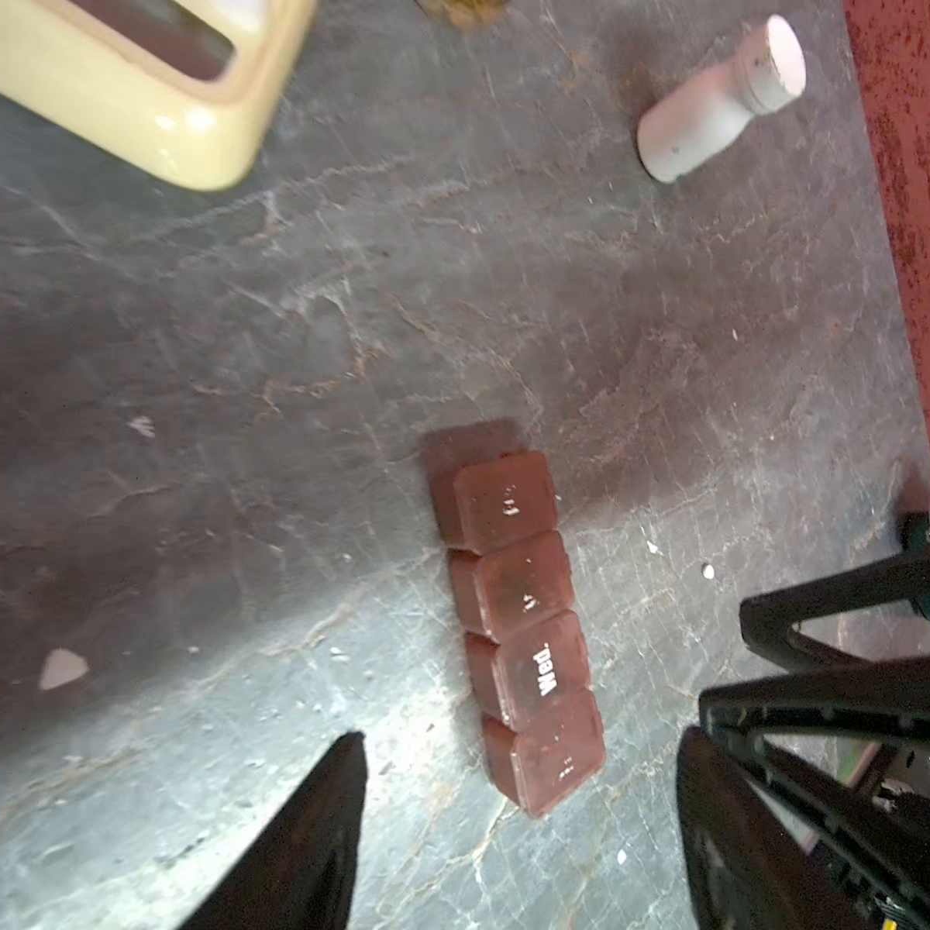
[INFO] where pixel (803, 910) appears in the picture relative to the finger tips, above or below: below
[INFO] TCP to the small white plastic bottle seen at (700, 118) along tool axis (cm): 23
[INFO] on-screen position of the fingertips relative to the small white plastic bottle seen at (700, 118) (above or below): below
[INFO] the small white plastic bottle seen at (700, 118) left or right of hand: right
